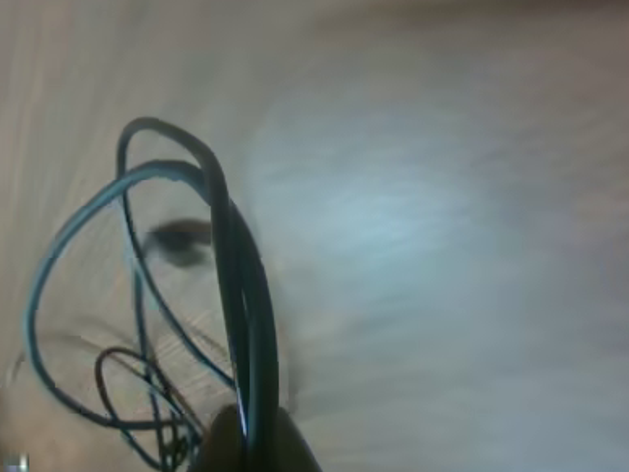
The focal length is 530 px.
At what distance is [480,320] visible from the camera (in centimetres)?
14.2

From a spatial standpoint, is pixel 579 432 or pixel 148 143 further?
pixel 148 143

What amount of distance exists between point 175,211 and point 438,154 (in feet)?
0.433

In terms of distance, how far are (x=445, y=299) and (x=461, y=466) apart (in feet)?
0.177

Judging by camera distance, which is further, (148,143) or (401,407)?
(148,143)

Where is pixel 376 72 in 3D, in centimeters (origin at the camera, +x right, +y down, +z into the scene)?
(1.6, -4.3, 14.0)

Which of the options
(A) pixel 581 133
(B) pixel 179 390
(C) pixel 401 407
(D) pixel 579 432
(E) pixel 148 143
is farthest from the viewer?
(B) pixel 179 390

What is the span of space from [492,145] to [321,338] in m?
0.092

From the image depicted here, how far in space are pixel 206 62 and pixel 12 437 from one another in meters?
0.815

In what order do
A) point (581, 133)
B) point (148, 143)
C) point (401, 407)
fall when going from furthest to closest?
point (148, 143), point (401, 407), point (581, 133)

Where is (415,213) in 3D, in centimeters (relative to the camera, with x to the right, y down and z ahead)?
(2.7, -0.6, 14.5)

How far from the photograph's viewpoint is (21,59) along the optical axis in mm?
300

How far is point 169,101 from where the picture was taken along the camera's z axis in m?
0.208

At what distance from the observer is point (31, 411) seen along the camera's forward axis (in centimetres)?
59.1

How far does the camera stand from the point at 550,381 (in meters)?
0.134

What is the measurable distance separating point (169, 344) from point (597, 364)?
20.5 cm

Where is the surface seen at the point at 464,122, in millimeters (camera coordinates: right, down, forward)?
(35, -27, 129)

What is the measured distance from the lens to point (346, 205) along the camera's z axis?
6.34 inches

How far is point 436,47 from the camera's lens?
12.8 centimetres

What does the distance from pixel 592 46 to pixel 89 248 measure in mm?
286

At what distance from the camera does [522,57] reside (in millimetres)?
116

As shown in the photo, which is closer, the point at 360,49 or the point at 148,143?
the point at 360,49

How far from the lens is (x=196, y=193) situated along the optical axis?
0.702ft
